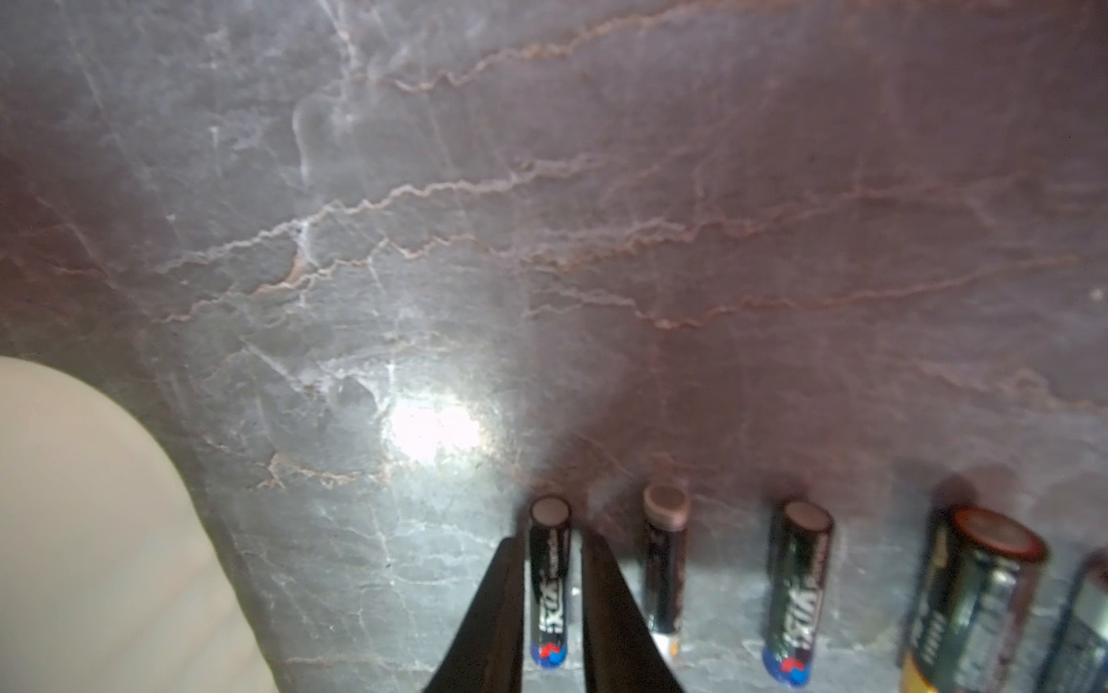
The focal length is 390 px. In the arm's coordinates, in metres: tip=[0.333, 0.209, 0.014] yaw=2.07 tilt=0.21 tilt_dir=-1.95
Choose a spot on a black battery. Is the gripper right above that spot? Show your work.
Black battery: pixel (549, 599)
Going straight down, the gripper lands at: (549, 561)
Error right in the image ≈ 0.001 m
Error up in the image ≈ -0.005 m
Image right, in the arm's axes = (cos(yaw), sin(yaw)) = (cos(2.07), sin(2.07)) = (-0.479, 0.878)
Image up, in the arm's axes = (-sin(yaw), cos(yaw)) = (-0.878, -0.479)
Move = error right * image right + error up * image up = 0.001 * (-0.479, 0.878) + (-0.005) * (-0.878, -0.479) = (0.004, 0.003) m
Goal = tip + move = (0.333, 0.209) + (0.004, 0.003) = (0.337, 0.212) m
Distance to move = sqrt(0.004^2 + 0.003^2) = 0.005 m
Lined up (within 0.02 m)? 0.005 < 0.02, so yes
